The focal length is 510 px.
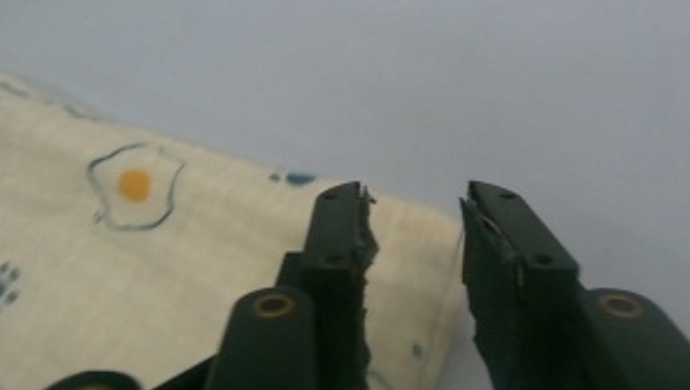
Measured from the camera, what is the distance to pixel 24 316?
0.140 metres

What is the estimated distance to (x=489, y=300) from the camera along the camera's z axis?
85mm

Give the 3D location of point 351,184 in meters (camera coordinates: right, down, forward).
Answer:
(0.002, -0.002, 0.112)

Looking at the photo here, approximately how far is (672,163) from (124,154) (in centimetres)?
16.8

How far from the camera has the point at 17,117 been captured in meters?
0.182

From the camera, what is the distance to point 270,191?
151mm

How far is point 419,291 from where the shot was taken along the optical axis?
123mm

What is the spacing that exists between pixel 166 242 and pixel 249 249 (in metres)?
0.027

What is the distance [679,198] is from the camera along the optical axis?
135 millimetres

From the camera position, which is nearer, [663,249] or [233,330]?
[233,330]

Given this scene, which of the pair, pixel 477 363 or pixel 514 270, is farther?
pixel 477 363

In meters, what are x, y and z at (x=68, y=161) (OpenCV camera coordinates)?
(-0.091, -0.011, 0.171)

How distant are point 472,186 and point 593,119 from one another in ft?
0.230

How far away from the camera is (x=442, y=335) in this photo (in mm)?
130

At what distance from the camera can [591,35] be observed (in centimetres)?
16.4

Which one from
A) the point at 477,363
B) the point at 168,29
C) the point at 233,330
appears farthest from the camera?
the point at 168,29

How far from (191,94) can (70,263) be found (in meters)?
0.069

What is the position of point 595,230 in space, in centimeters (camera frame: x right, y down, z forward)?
(6.9, 1.0, 13.5)

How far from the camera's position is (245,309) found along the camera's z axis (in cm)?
7.1

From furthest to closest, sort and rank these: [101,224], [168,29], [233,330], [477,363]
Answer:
[168,29] > [101,224] > [477,363] > [233,330]

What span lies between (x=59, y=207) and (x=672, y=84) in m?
0.197

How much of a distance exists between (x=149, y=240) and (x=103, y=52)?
0.092 m

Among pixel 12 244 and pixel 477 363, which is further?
pixel 12 244
